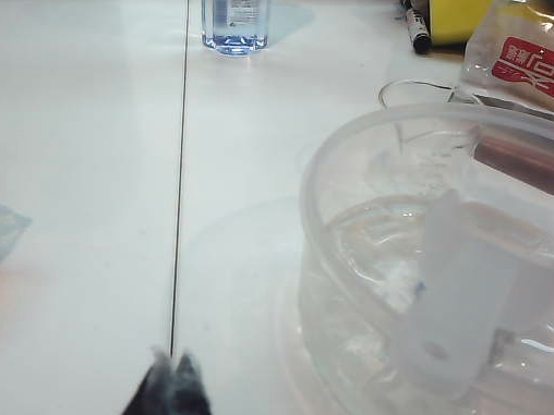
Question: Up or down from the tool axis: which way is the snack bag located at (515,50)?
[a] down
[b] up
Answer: [a]

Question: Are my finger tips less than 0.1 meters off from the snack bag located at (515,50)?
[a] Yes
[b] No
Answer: [b]

